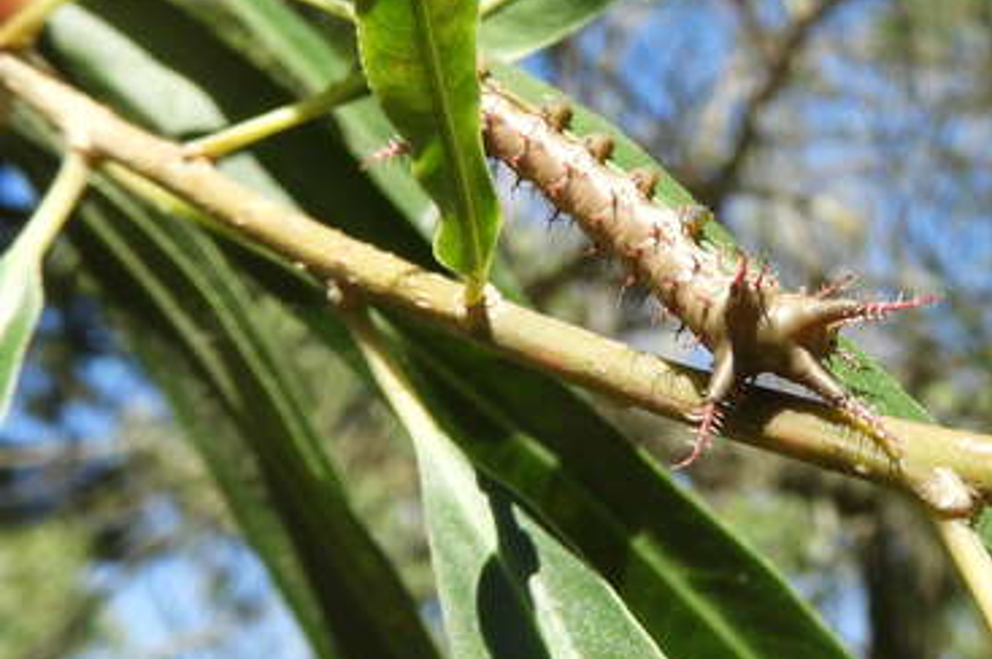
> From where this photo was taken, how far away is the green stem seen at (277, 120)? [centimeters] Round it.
16 centimeters
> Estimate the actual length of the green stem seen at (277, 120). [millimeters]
14 millimeters
